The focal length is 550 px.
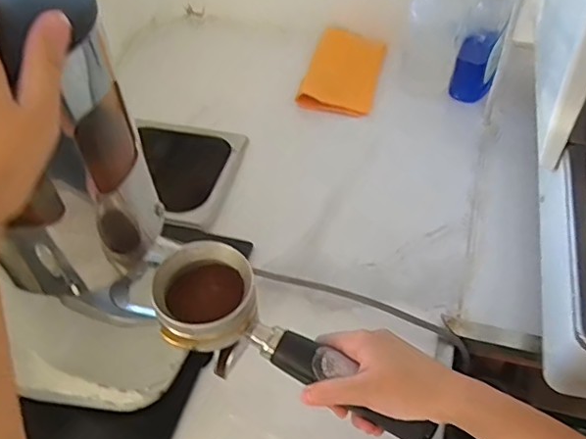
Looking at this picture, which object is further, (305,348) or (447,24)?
(447,24)

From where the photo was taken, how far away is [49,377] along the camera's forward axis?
0.446 meters

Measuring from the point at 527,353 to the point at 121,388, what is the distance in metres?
0.357

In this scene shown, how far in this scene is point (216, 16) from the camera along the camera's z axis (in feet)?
2.739

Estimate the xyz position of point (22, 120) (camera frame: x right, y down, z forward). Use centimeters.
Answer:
(-11.5, -4.2, 24.3)

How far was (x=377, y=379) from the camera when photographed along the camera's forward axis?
35.7 cm

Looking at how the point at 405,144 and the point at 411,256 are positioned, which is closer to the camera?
the point at 411,256

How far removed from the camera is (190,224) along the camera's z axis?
1.930ft

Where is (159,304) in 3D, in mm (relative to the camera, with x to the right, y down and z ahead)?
(-90, 58, 373)

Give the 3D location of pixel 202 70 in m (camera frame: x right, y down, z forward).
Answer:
(-0.141, -0.234, 0.888)

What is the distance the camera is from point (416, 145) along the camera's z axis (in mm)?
668

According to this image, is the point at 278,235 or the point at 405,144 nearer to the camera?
the point at 278,235

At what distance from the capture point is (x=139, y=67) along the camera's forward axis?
0.868 m

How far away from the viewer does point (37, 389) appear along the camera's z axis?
1.464 ft

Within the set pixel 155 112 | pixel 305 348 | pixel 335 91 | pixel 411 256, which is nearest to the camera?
pixel 305 348

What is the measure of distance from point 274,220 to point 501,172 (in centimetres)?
26.8

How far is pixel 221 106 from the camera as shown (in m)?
0.752

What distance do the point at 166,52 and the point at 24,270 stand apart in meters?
0.577

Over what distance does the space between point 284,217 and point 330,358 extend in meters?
0.238

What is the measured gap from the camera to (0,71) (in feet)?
0.822

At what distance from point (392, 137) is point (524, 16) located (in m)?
0.283

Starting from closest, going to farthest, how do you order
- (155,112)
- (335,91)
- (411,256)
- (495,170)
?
(411,256) → (495,170) → (335,91) → (155,112)

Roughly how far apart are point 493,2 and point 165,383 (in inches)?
21.06
